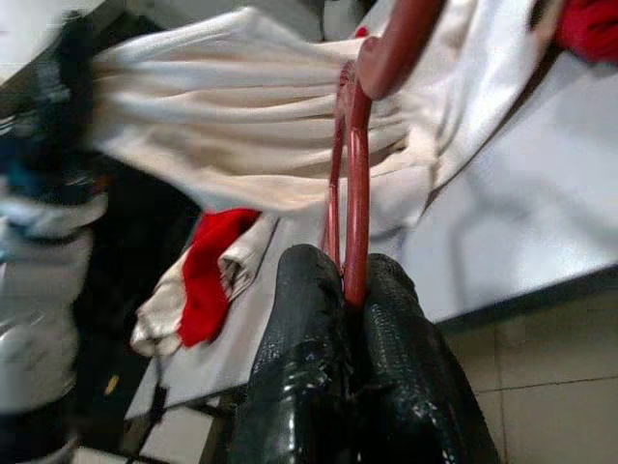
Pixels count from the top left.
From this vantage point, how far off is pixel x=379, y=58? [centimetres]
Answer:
Close to 6.4cm.
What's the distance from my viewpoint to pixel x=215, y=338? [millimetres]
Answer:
Depth: 527mm.
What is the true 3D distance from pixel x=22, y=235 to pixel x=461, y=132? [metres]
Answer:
0.295m or so.
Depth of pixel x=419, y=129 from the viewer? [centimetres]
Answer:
About 27.1cm from the camera.
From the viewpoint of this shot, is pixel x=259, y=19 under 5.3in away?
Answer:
No
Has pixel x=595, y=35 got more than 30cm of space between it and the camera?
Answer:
No
